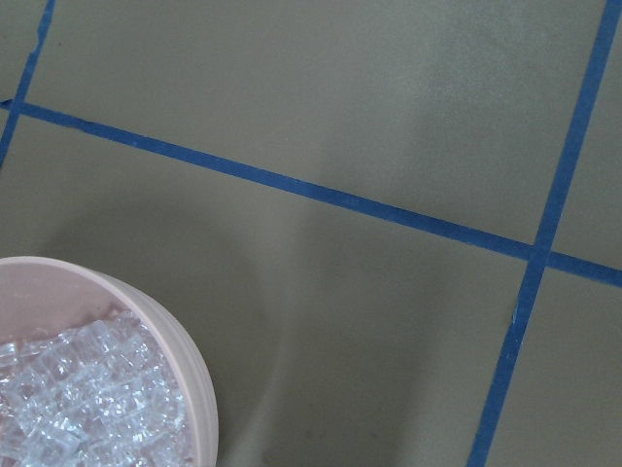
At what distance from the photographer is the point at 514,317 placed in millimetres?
275

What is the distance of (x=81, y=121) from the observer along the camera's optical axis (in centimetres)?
34.7

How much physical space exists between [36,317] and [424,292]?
0.257 metres

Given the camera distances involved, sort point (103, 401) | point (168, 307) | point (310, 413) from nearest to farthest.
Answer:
1. point (103, 401)
2. point (310, 413)
3. point (168, 307)

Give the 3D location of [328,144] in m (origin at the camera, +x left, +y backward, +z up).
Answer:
(-0.011, -0.308, 0.060)

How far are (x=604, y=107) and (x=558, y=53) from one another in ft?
0.147

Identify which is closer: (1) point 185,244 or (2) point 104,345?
(2) point 104,345

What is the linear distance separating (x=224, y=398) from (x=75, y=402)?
91 mm

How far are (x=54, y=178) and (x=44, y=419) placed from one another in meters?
0.177

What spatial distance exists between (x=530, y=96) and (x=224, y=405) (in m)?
0.285

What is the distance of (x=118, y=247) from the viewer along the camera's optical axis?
33.1 centimetres

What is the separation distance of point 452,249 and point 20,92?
354 millimetres

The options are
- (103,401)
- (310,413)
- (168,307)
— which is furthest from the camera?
(168,307)

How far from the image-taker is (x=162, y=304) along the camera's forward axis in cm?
32.0

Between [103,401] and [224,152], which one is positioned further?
[224,152]

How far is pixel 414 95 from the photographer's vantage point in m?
0.299

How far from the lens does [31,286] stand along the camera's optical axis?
0.877 feet

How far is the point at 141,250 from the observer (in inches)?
12.89

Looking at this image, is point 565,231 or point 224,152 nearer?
point 565,231

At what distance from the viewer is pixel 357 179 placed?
30.2 cm

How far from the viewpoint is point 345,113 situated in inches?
12.10

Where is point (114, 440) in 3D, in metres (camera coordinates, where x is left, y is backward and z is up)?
(0.115, -0.261, -0.121)

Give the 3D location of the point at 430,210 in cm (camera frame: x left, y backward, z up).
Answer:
(-7.6, -29.1, 1.4)
